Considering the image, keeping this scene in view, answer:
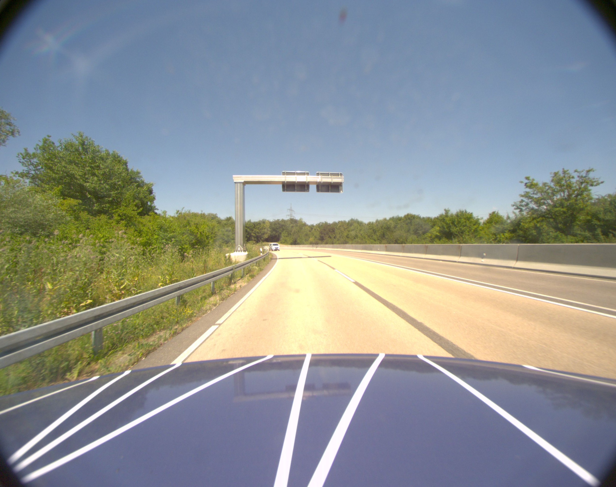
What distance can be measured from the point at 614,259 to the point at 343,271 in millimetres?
9592

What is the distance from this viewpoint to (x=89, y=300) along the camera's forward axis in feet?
15.1

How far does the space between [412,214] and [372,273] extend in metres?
57.8

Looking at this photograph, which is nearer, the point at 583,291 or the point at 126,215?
the point at 583,291

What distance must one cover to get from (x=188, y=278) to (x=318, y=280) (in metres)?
5.50

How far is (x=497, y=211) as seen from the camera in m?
42.9

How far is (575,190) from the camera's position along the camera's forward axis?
16.5 metres

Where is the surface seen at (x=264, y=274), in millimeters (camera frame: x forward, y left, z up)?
(12279, 2529, -1640)

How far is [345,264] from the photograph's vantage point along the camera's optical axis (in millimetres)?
15930

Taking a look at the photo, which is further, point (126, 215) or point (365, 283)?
point (126, 215)

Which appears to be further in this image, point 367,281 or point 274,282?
point 274,282

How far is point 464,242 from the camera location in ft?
65.0

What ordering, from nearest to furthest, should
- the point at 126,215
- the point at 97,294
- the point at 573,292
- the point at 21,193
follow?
the point at 97,294 < the point at 573,292 < the point at 21,193 < the point at 126,215

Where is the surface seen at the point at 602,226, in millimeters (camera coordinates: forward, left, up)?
(12495, -16962, 1135)

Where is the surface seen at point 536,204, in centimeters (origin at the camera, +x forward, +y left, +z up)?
(1653, -1739, 317)

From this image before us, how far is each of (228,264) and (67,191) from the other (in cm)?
1137

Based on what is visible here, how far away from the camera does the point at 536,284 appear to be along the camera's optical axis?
23.8 ft

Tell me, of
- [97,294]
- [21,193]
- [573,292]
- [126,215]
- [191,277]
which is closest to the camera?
[97,294]

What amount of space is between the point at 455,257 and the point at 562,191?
10.6m

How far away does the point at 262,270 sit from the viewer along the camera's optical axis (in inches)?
534

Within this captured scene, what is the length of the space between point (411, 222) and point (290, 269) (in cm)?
5507

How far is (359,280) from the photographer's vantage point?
9.48 metres

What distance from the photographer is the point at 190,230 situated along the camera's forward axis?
21.0 m
